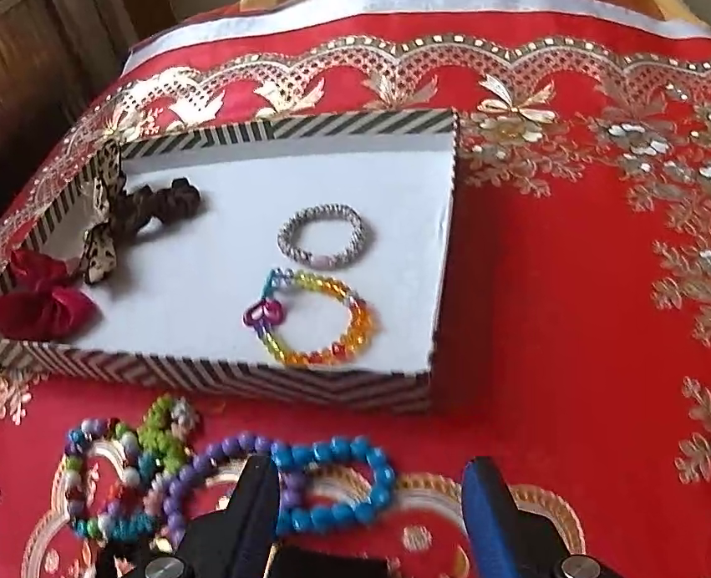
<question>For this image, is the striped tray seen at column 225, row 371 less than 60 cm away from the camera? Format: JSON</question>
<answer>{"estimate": true}</answer>
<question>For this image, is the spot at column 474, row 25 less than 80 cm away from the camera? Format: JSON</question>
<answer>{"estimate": true}</answer>
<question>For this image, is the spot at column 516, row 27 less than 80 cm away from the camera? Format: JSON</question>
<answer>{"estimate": true}</answer>
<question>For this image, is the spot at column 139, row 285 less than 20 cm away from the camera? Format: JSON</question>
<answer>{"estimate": false}</answer>
